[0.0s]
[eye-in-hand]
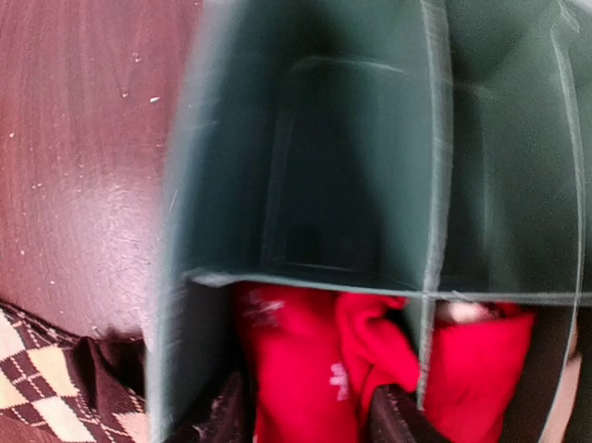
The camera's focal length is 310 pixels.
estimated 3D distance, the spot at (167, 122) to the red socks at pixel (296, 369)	14cm
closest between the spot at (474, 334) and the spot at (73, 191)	the spot at (474, 334)
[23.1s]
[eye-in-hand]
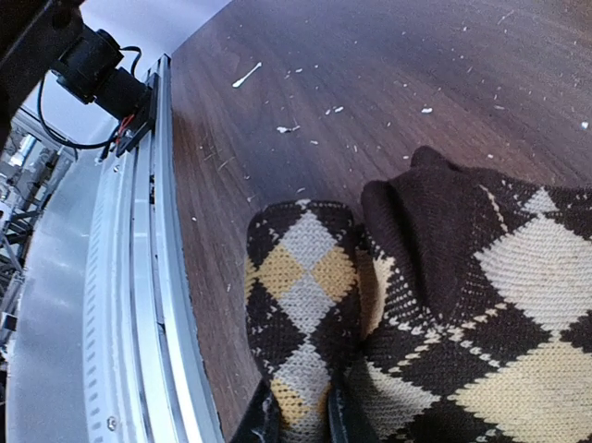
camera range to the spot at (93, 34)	28cm
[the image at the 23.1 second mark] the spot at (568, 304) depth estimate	6cm
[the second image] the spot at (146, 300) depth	18cm
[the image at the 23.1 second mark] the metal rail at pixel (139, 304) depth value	19cm
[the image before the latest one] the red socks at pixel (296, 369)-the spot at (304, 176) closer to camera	the red socks at pixel (296, 369)
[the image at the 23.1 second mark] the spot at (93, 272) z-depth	25cm
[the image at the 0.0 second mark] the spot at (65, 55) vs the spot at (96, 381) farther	the spot at (65, 55)
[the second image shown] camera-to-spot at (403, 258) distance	9cm
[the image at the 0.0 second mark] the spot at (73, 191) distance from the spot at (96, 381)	11cm
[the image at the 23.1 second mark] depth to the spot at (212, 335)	14cm
